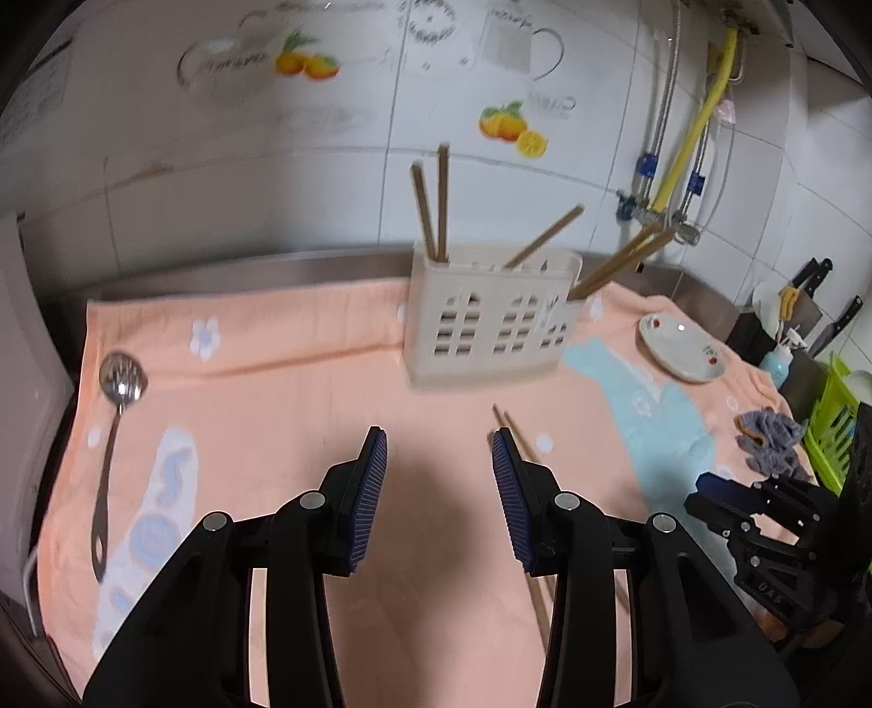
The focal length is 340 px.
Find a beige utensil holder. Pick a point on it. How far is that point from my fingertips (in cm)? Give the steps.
Where the fingertips would meet: pixel (438, 440), depth ≈ 13.1 cm
Beige utensil holder: pixel (479, 323), depth ≈ 31.5 cm
Forward = object depth - fingertip depth = 31.5 - 13.1 = 18.4 cm
Right of the fingertips ≈ 3.8 cm
Down from the fingertips ≈ -6.2 cm
Total distance = √(forward² + right² + down²) = √(18.4² + 3.8² + (-6.2)²) = 19.8 cm
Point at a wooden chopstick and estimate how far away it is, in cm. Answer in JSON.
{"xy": [425, 212], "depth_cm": 22.7}
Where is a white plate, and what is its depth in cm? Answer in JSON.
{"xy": [679, 345], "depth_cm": 50.2}
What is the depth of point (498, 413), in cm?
34.3
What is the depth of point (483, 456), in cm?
29.8
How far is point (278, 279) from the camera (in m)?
0.322
